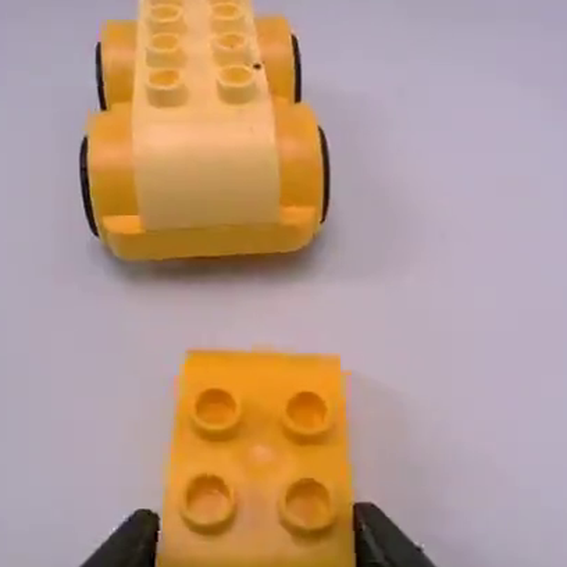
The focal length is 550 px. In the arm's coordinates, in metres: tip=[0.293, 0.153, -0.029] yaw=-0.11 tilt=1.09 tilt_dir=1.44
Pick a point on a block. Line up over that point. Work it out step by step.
Block: pixel (259, 448)
Going straight down, the gripper lands at: (257, 536)
Error right in the image ~ 0.000 m
Error up in the image ~ 0.011 m
Image right, in the arm's axes = (cos(yaw), sin(yaw)) = (cos(-0.11), sin(-0.11)) = (0.994, -0.110)
Image up, in the arm's axes = (-sin(yaw), cos(yaw)) = (0.110, 0.994)
Move = error right * image right + error up * image up = 0.000 * (0.994, -0.110) + 0.011 * (0.110, 0.994) = (0.001, 0.011) m
Goal = tip + move = (0.293, 0.153) + (0.001, 0.011) = (0.294, 0.164) m
Distance to move = sqrt(0.001**2 + 0.011**2) = 0.011 m
Lined up already (within 0.02 m)? 0.011 < 0.02, so yes
